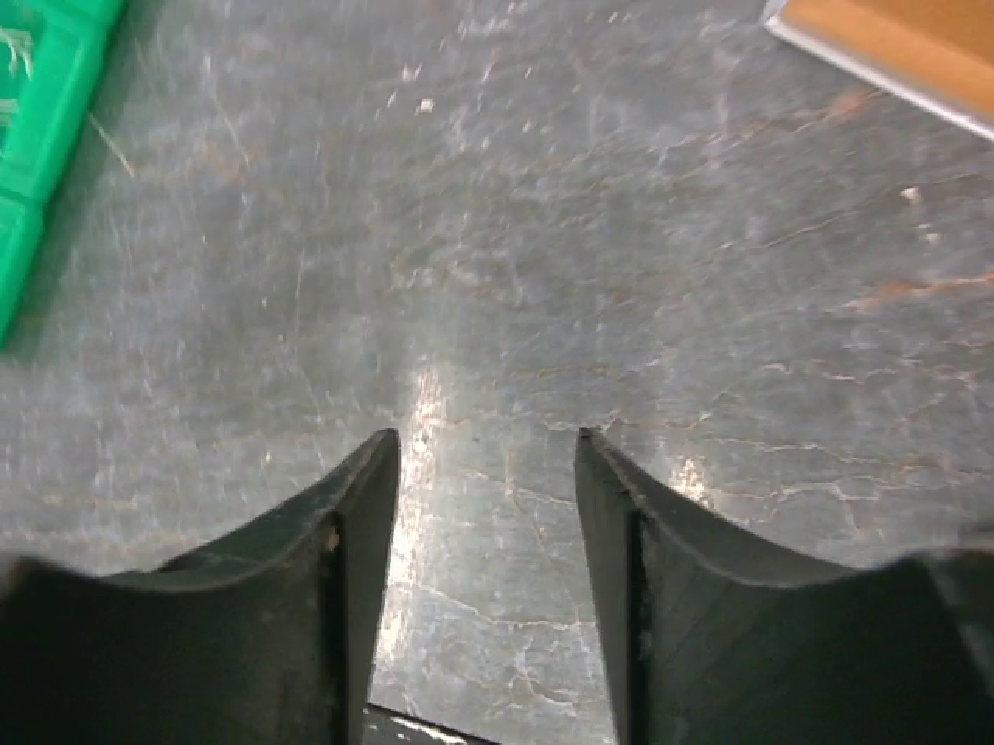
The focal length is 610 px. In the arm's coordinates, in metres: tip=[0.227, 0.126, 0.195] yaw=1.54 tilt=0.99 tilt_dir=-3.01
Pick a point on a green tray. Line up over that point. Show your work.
Green tray: at (53, 39)
Going straight down, the gripper lands at: (570, 436)
Error right in the picture ≈ -0.308 m
Error up in the picture ≈ 0.250 m
Picture right, in the arm's axes = (cos(yaw), sin(yaw)) = (cos(1.54), sin(1.54)) = (0.031, 1.000)
Picture up, in the arm's axes = (-sin(yaw), cos(yaw)) = (-1.000, 0.031)
Move = error right · picture right + error up · picture up = -0.308 · (0.031, 1.000) + 0.250 · (-1.000, 0.031) = (-0.260, -0.300) m
New position = tip + move = (0.227, 0.126) + (-0.260, -0.300) = (-0.033, -0.174) m
Distance to move = √((-0.260)² + (-0.300)²) = 0.397 m
Lined up to begin with (within 0.02 m)? 0.397 ≥ 0.02, so no
